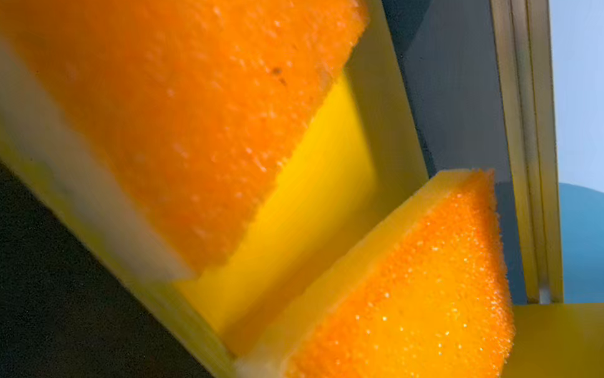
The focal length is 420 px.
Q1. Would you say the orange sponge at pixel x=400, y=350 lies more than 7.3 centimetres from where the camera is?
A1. yep

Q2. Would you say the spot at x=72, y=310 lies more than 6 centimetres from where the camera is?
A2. yep

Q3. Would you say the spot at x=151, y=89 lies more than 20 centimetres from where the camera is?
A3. nope

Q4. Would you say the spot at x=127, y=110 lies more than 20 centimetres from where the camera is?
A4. nope

